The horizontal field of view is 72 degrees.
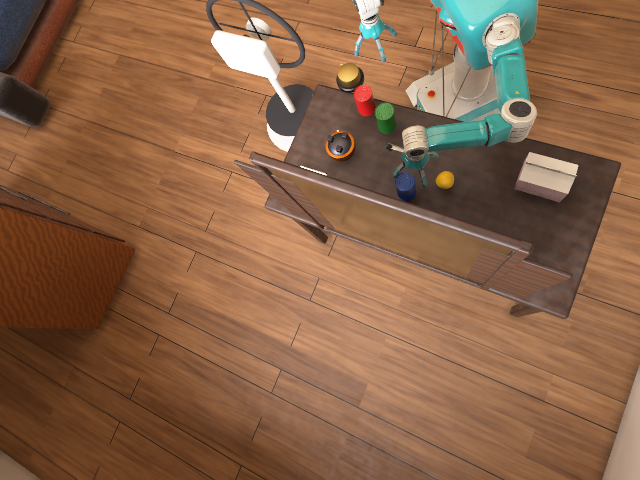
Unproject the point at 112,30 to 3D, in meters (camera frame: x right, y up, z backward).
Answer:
(-1.475, 1.490, -3.105)

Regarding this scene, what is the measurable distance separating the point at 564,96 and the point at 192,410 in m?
2.559

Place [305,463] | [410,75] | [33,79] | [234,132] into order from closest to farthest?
[305,463]
[410,75]
[234,132]
[33,79]

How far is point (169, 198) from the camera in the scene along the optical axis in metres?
2.692

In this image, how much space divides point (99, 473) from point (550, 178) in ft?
8.756

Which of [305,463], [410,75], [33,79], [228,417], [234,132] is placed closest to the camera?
[305,463]

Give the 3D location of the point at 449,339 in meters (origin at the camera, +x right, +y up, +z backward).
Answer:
(0.631, -0.484, -2.127)

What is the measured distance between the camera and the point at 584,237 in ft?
4.588

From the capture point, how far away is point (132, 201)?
275.5 cm

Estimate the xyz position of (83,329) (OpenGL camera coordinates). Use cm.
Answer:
(-143.3, -54.2, -264.6)

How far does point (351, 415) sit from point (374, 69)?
1.901 m

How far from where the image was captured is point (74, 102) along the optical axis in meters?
3.050

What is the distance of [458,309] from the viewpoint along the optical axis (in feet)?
7.039

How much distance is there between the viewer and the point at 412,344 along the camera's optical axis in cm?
216.4

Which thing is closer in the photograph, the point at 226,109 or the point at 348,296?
the point at 348,296

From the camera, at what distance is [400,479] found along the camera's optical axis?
6.728ft

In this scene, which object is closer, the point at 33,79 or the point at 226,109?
the point at 226,109

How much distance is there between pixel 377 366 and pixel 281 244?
83.1cm

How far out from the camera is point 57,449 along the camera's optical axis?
8.267 ft

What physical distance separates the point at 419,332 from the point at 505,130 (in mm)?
1231

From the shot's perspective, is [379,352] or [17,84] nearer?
[379,352]

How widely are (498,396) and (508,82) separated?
4.700 feet

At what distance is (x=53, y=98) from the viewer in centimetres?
310.7
